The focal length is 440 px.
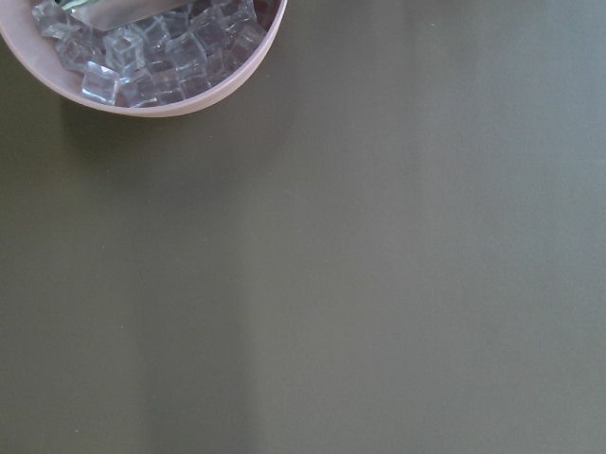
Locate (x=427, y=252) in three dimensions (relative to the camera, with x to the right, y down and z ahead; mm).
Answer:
(104, 22, 368)

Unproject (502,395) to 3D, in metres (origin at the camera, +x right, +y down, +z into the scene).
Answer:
(0.165, 0.142, 0.365)

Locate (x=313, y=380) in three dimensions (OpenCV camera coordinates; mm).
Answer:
(8, 130, 366)

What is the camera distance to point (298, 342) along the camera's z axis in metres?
0.37

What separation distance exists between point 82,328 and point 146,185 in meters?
0.13

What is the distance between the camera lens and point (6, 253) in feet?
1.21

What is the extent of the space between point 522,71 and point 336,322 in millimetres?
264

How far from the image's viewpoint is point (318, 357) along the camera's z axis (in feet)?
1.20

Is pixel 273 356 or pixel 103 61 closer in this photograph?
pixel 103 61

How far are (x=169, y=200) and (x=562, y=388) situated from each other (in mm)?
366

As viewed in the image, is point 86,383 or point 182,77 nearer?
point 182,77

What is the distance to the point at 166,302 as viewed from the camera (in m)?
0.37

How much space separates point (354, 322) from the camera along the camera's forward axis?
36.7cm

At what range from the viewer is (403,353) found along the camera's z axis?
36.6cm

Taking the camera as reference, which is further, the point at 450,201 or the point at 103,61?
the point at 450,201

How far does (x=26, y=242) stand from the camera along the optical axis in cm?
36.8

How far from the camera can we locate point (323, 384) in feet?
1.20

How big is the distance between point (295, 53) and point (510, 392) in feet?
1.11

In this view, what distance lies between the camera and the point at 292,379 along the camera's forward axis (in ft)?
1.20

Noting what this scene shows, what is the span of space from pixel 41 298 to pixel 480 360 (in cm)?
37.2

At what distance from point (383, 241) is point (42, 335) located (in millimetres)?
297
